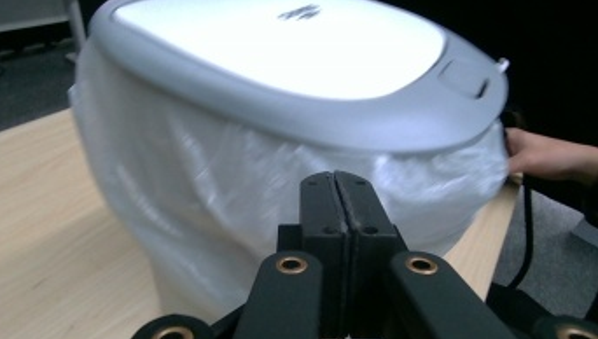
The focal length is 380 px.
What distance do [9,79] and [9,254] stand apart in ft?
6.214

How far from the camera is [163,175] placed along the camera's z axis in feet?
0.590

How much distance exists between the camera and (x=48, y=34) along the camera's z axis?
204.3cm

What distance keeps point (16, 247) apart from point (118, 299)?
0.394 ft

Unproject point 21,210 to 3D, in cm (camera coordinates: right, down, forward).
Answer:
(-29.1, 4.3, 39.5)

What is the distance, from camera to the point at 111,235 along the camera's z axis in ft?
1.272

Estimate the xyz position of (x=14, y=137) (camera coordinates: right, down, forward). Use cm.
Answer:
(-36.8, -4.2, 49.0)

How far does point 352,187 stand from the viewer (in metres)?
0.101

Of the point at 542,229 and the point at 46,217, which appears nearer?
the point at 46,217

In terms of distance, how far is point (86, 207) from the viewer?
41.3cm

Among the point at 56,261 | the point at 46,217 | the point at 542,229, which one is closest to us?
the point at 56,261

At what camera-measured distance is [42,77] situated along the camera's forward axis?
6.087 feet

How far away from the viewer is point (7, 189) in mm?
416

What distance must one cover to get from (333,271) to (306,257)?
0.033ft

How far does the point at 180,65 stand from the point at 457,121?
117mm

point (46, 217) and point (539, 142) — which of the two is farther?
point (539, 142)

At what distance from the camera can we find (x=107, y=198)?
207 mm

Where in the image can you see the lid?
[296, 48]
